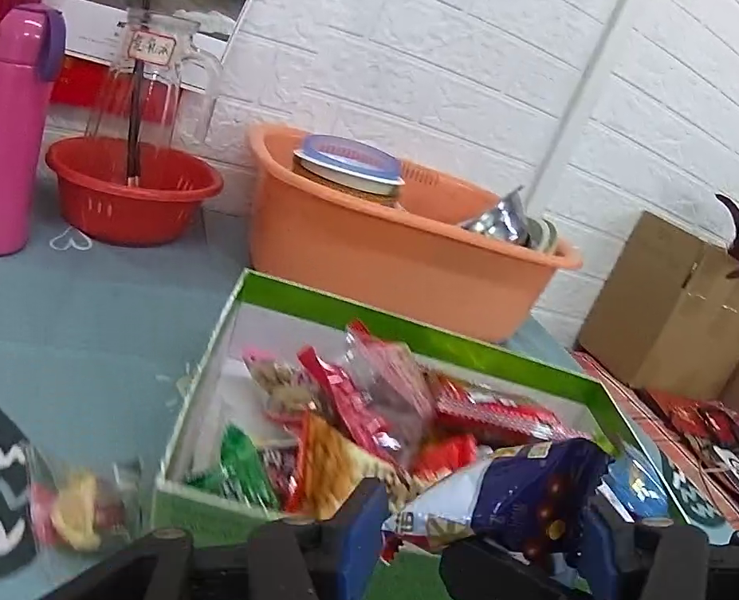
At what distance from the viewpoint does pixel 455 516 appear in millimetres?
139

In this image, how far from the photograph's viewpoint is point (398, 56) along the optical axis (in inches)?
25.75

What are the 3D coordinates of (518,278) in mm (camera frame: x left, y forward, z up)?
(-133, 523, 20)

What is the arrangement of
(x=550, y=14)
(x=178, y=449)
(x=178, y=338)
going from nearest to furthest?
(x=178, y=449) < (x=178, y=338) < (x=550, y=14)

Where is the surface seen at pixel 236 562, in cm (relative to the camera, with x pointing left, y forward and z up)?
(2.5, 9.5, -4.5)

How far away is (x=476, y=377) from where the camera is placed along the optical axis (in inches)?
16.44

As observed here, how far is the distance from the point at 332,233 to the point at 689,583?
1.369 ft

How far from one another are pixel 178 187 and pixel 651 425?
2.169ft

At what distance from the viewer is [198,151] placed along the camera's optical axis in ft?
2.097

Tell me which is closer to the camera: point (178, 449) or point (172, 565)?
point (172, 565)

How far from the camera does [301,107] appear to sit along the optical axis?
0.653m

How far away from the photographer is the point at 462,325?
1.779ft

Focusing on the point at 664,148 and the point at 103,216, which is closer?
the point at 103,216

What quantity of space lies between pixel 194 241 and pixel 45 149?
0.685ft

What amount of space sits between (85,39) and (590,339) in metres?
0.829

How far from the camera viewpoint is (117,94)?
52.7cm

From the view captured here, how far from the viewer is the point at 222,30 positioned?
0.561 metres

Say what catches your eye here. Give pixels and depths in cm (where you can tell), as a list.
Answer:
- pink bottle [9, 128]: 38.3 cm
- orange tub [383, 241]: 47.2 cm
- dark blue snack packet [510, 488]: 13.9 cm
- green snack box [208, 368]
- red basin [132, 198]: 47.9 cm
- small candy bag [76, 503]: 22.1 cm
